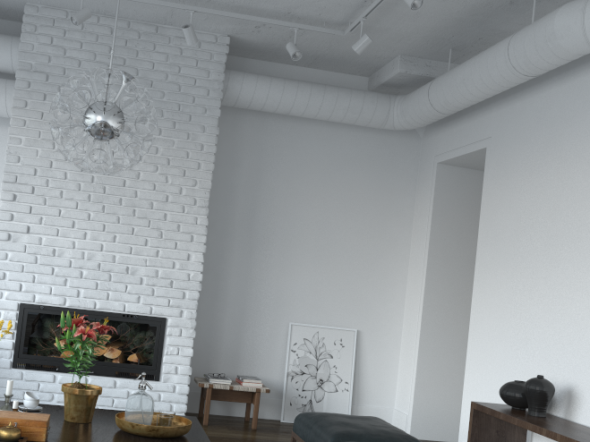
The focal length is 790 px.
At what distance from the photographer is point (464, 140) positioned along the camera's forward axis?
6657 millimetres

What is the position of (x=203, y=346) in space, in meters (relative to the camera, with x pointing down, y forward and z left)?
(1.12, 7.00, 0.81)

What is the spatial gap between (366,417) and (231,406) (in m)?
2.49

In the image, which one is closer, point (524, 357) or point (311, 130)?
point (524, 357)

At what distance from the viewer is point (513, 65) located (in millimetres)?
5122

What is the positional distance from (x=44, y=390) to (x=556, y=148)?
164 inches

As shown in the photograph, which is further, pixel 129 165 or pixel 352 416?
pixel 352 416

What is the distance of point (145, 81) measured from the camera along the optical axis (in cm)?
642

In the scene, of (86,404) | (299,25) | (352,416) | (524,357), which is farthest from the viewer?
(299,25)

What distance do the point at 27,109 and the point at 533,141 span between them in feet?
12.5

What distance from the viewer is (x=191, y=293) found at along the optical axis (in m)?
6.41

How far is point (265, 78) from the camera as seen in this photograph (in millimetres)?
6809

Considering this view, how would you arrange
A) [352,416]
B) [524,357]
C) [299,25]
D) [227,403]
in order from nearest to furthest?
[352,416], [524,357], [299,25], [227,403]

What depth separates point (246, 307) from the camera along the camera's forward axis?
7.11 m

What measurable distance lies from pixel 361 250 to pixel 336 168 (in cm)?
79

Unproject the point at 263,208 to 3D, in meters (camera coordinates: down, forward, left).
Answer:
(-0.12, 7.20, 0.29)

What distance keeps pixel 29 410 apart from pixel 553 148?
3.61 meters

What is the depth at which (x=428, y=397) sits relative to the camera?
7.03 metres

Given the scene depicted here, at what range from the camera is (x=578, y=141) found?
5.02 metres

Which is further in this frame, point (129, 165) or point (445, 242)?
point (445, 242)

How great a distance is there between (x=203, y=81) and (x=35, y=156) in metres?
1.49

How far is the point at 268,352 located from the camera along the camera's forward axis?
7.13m

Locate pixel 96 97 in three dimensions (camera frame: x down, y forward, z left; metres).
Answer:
(-0.60, 3.82, 0.96)
